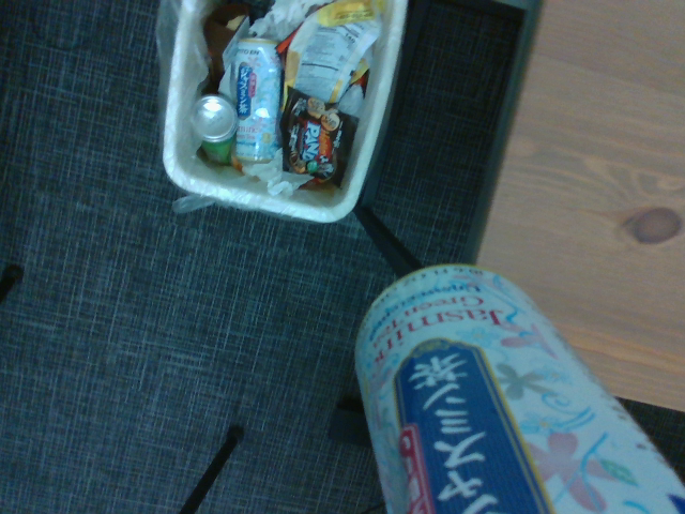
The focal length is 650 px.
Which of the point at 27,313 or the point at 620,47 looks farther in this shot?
the point at 27,313

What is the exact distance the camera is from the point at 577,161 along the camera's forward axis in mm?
354

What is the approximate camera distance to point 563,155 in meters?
0.353

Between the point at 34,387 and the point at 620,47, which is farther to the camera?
the point at 34,387

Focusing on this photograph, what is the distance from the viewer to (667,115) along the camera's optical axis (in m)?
0.351

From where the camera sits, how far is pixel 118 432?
1.041 m

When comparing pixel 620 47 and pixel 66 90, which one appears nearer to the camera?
pixel 620 47

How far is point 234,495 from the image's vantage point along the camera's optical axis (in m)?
1.079

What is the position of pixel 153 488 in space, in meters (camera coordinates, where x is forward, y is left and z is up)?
(1.068, 0.310, -0.388)

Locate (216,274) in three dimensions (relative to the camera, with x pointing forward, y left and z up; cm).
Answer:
(99.1, 19.4, -3.6)

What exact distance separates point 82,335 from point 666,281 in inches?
34.01

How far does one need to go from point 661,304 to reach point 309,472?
2.676 ft

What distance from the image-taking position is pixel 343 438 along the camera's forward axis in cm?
106.4

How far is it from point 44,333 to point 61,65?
0.397 meters

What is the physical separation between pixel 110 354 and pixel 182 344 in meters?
0.110

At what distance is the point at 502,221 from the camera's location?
361 mm

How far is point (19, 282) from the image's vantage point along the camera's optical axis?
0.976 metres

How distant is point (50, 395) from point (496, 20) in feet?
2.894

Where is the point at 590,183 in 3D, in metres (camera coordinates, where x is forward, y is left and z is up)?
(0.357, -0.134, 0.037)

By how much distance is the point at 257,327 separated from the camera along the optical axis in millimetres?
1013

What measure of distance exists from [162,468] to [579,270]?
883mm
